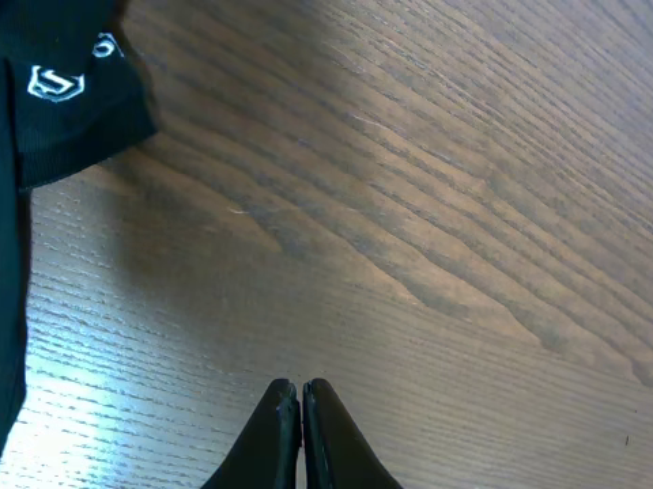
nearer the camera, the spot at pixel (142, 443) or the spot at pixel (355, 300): The spot at pixel (142, 443).
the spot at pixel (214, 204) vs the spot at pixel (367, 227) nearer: The spot at pixel (214, 204).
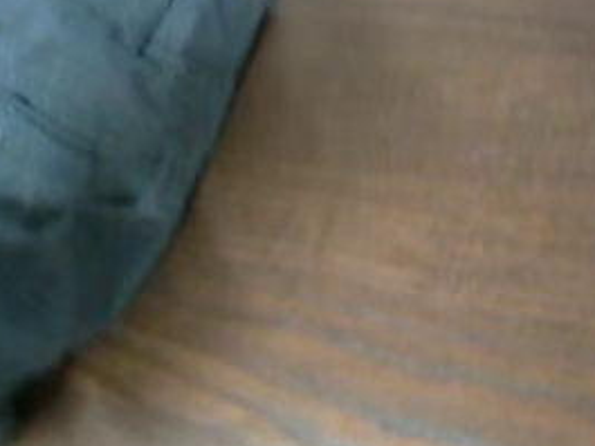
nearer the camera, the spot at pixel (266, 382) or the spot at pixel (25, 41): The spot at pixel (266, 382).
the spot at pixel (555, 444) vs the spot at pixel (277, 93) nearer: The spot at pixel (555, 444).
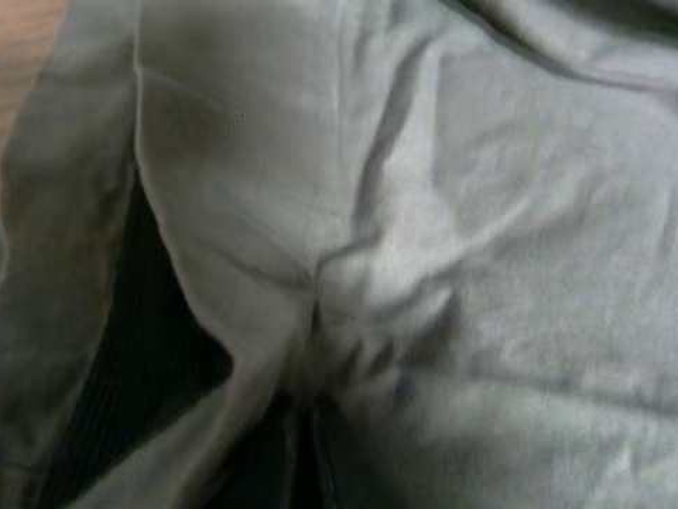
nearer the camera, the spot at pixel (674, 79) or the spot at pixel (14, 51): The spot at pixel (14, 51).
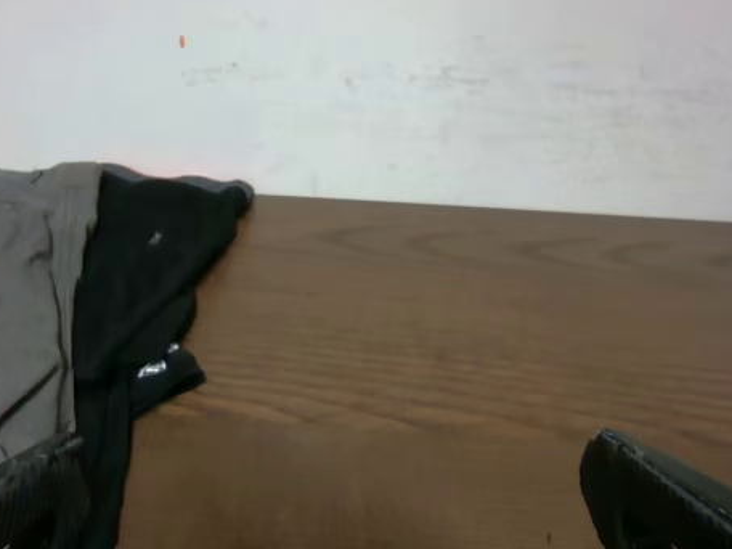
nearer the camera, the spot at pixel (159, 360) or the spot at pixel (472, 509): The spot at pixel (472, 509).
